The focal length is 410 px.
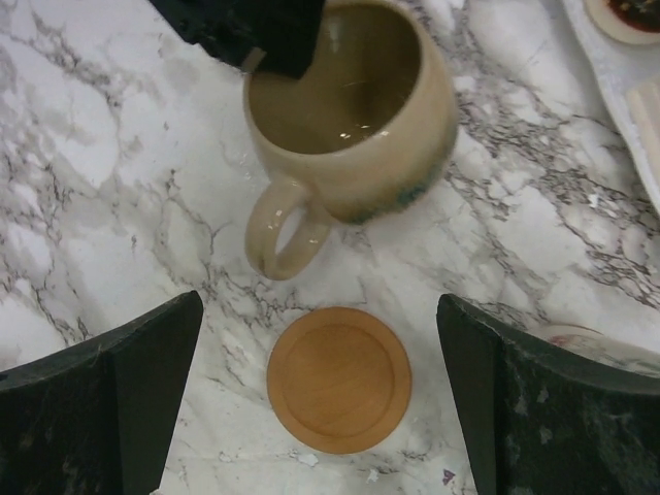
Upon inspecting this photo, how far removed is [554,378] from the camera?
2.92 inches

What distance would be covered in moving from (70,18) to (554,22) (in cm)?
34.2

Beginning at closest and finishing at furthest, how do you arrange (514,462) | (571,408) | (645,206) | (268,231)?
(571,408) < (514,462) < (268,231) < (645,206)

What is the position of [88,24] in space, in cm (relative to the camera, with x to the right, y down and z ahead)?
(-17.9, -16.5, 29.2)

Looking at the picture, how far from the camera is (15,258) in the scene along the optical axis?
0.281 meters

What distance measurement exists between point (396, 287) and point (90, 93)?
25.6cm

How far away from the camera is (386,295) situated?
0.260 metres

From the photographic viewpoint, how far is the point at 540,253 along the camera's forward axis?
25.5 cm

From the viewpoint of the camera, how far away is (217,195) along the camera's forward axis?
274 mm

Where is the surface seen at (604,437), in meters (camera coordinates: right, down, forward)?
(0.042, 0.029, 0.062)

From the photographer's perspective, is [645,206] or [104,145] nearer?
[645,206]

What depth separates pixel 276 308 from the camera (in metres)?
0.265

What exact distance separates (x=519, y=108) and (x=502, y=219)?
7.4 cm

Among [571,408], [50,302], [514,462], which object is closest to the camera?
[571,408]

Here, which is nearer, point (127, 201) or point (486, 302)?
point (486, 302)

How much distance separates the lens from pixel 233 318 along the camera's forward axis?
26.6cm

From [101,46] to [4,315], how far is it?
0.202 metres

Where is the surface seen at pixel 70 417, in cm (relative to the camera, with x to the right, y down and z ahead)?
(-5.1, 3.2, 7.7)

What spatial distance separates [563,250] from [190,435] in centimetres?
26.9

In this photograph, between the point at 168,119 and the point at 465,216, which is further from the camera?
the point at 168,119

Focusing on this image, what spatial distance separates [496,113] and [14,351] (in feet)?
1.195

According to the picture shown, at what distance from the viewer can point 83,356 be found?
8.8 cm

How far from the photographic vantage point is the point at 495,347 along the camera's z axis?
10.0cm
